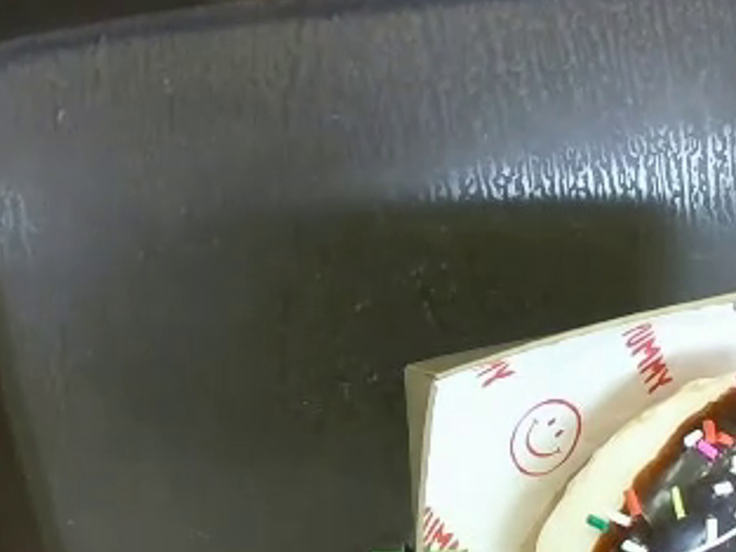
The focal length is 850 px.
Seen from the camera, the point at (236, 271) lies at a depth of 0.25 m.
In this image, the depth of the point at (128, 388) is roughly 0.26 m.
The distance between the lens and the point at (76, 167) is 0.24 m.
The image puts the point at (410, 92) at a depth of 0.24 m.
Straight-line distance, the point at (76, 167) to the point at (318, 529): 0.14 m.
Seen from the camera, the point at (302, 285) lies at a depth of 0.25 m.
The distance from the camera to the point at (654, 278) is 0.26 m.
